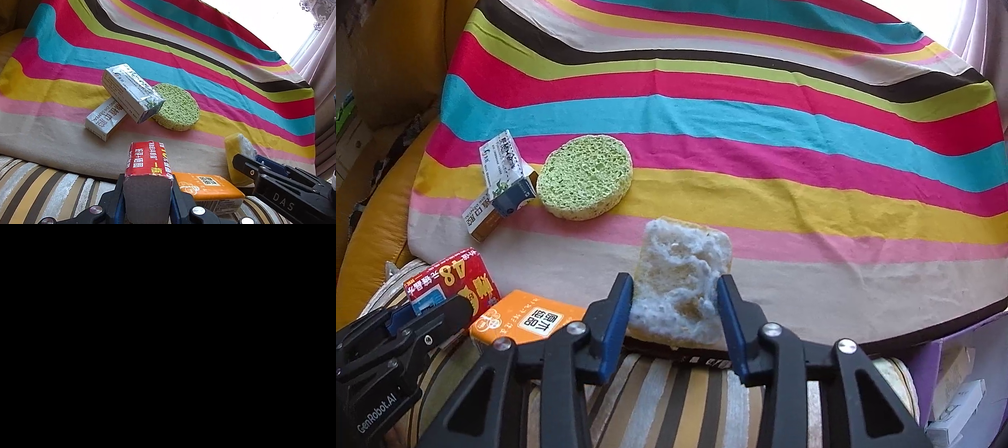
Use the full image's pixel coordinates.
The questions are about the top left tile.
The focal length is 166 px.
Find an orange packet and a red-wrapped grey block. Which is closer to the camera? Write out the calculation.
Orange packet: pixel (210, 191), depth ≈ 12.9 cm
Red-wrapped grey block: pixel (147, 183), depth ≈ 8.9 cm
Compare the depths: 8.9 < 12.9
Closer to the camera: red-wrapped grey block
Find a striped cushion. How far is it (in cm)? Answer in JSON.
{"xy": [14, 191], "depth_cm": 9.1}
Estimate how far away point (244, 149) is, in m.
0.177
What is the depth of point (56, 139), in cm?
15.6
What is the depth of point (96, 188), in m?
0.134
